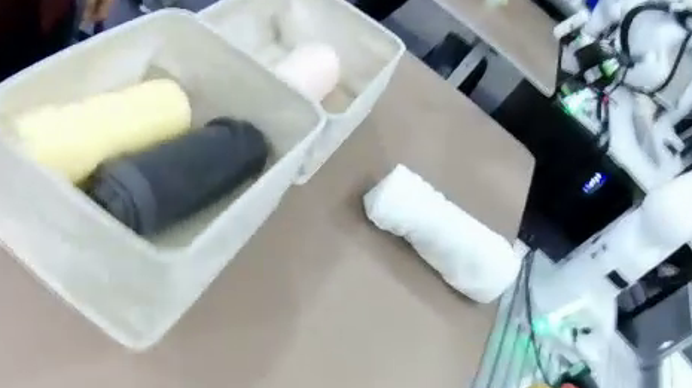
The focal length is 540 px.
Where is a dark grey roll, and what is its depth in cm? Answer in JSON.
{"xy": [152, 188], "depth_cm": 46.3}
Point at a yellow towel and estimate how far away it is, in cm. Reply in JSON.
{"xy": [70, 138], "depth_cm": 42.8}
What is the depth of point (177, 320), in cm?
48.4
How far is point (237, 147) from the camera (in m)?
0.535
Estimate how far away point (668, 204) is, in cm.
76.1
